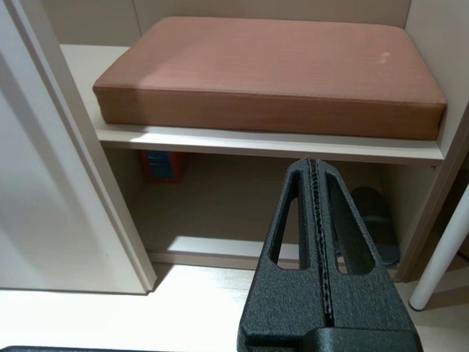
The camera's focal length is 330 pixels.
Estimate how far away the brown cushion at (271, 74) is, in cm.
66.1
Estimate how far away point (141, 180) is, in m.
1.05
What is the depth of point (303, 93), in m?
0.62
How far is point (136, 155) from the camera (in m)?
1.01
